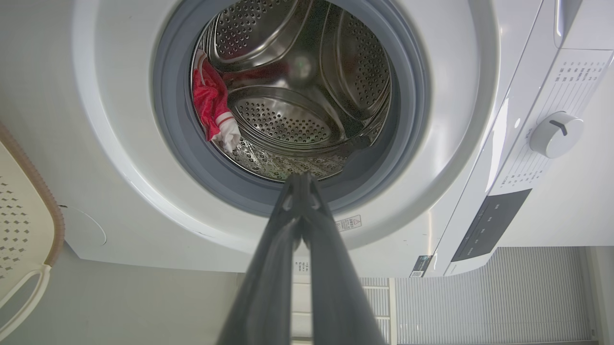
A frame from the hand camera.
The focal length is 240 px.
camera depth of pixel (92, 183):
14.0in
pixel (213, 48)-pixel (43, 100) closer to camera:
pixel (43, 100)
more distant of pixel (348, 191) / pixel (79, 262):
pixel (79, 262)
